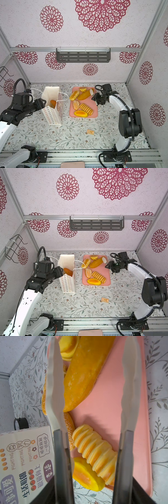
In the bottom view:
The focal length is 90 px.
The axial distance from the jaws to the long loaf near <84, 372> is 13 cm.
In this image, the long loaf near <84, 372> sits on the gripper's left.
